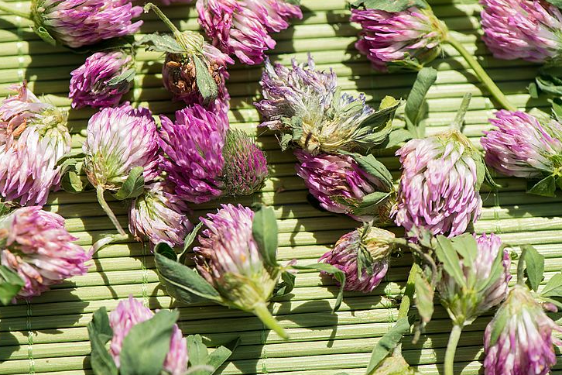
From the lens, the green leaf @ column 100, row 349 is about 233 millimetres away.
Relative to the camera, the dried flower bud @ column 22, row 149 sits at a depth of 244 millimetres.
